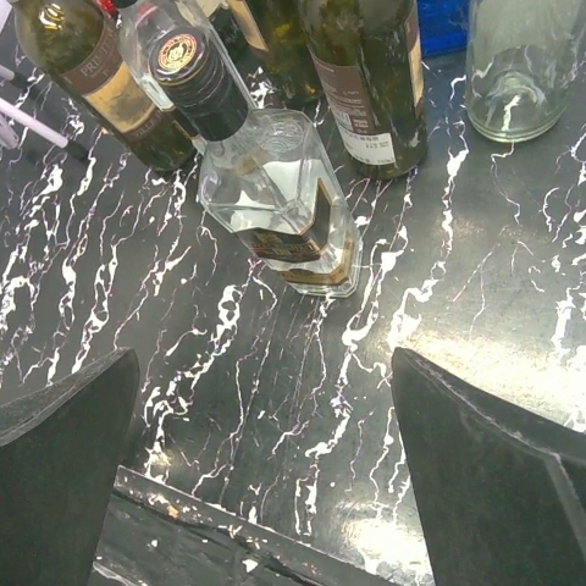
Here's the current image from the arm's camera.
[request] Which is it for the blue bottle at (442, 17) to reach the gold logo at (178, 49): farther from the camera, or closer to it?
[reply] closer
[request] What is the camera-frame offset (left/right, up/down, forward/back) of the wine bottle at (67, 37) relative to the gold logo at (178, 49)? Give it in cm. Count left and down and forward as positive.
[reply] [12.1, -10.2, 17.5]
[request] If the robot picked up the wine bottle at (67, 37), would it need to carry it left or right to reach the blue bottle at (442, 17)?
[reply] right
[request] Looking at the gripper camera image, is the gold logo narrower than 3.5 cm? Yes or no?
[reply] Yes
